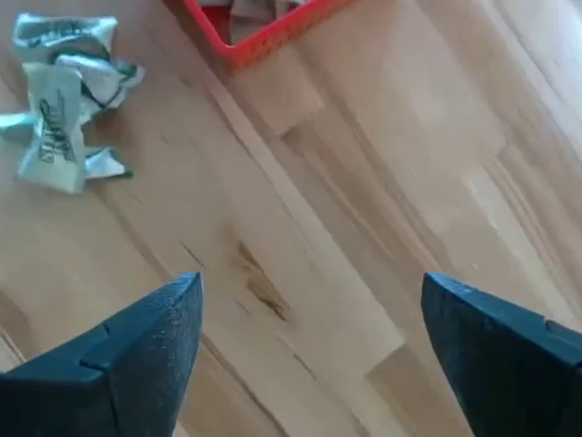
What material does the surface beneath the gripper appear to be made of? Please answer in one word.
Wood
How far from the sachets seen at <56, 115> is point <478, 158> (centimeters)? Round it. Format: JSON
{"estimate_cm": 24}
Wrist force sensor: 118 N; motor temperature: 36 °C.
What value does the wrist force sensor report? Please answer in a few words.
118 N
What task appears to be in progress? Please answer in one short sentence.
The robot appears to be picking up or sorting small wrapped items, possibly with the red basket.
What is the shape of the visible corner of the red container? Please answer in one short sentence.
The visible corner of the red container is rounded.
